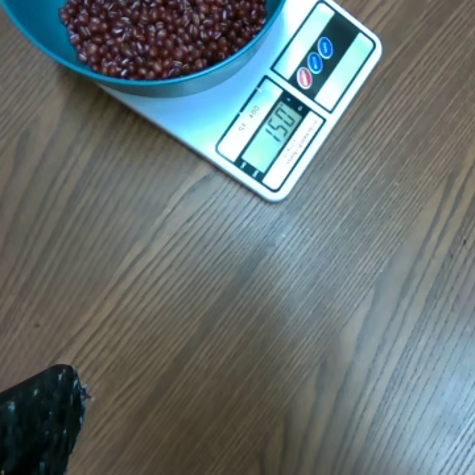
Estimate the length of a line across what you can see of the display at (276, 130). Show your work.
Real span ≈ 5.1 cm
Edge pixels: (253, 165), (291, 108)
Span in the image = √((291 − 253)² + (165 − 108)²) = 69 px
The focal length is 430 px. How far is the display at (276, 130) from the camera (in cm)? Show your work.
Depth = focal length × real span / span in the image = 430 × 5.1 / 69 = 31.8 cm
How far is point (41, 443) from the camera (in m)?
0.08
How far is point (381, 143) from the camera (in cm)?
33.9
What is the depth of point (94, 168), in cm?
31.9
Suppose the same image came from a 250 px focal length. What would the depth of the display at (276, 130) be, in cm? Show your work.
Depth = focal length × real span / span in the image = 250 × 5.1 / 69 = 18.5 cm
